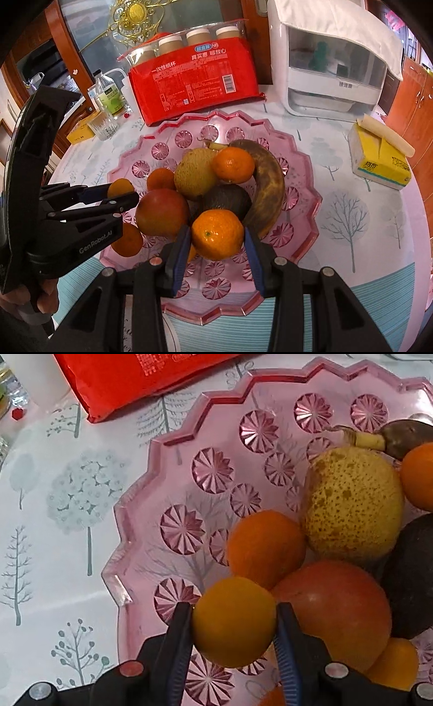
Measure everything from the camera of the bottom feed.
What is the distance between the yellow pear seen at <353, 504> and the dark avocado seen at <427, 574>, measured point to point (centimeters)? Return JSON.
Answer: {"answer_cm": 5.8}
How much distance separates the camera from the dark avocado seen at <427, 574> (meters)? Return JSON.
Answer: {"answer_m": 0.134}
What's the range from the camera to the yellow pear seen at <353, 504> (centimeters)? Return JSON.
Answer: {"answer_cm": 14.2}
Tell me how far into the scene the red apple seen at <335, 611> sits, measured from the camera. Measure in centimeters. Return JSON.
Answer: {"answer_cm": 12.2}
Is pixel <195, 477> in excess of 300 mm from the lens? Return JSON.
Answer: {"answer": false}
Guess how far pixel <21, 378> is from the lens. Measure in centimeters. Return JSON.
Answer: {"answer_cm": 28.9}
